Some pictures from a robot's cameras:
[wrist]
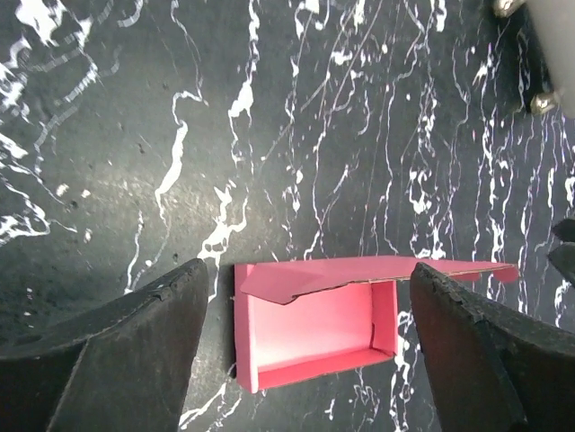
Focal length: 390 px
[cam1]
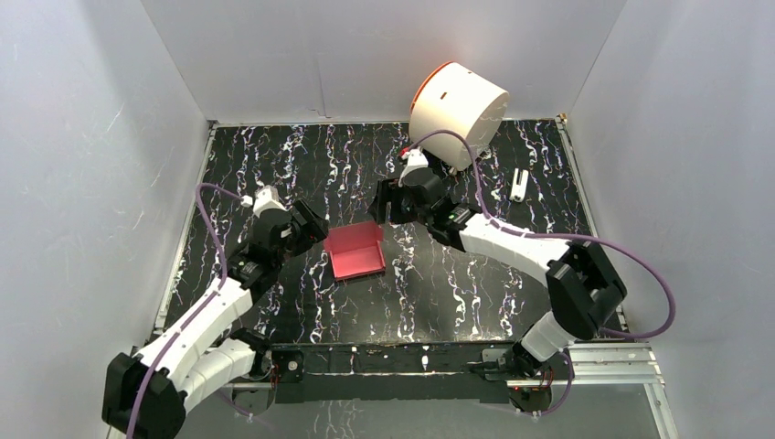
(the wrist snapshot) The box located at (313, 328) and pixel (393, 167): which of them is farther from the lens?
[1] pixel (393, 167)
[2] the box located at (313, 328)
1

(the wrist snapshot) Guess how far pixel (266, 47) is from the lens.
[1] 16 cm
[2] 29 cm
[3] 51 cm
2

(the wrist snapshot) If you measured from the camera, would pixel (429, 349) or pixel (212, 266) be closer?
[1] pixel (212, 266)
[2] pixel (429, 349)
2

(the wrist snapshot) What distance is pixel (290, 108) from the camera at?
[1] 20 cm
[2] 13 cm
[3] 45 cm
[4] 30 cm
4

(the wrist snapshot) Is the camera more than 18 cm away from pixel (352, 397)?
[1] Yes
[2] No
1

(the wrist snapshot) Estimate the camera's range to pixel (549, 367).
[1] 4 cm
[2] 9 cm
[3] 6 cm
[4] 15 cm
3

